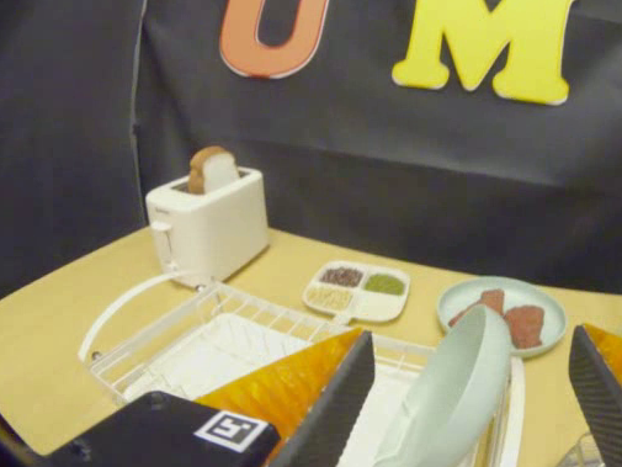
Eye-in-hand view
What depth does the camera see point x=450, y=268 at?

82.5 cm

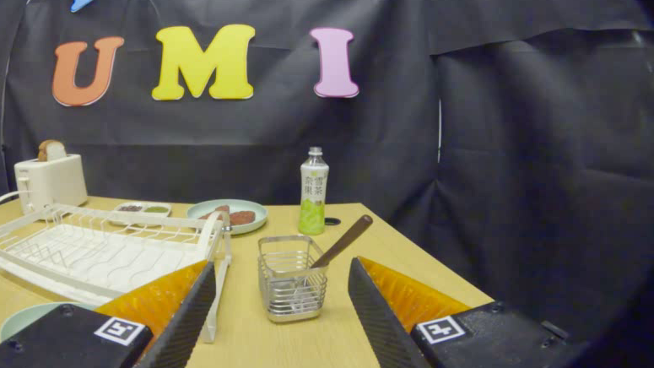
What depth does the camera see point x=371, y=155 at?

98.7 cm

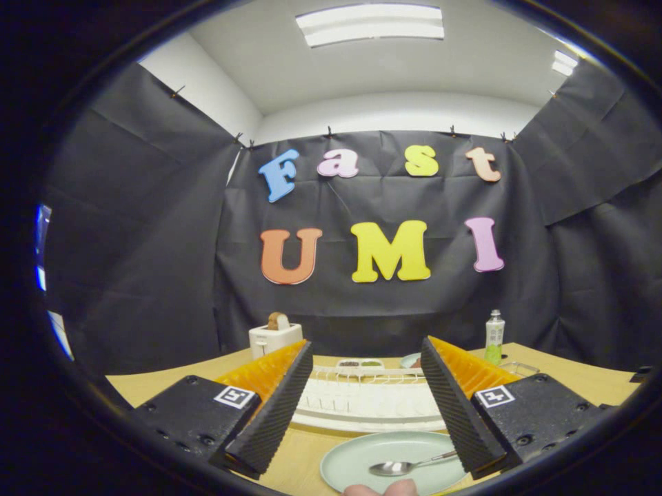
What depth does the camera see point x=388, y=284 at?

93.2 cm

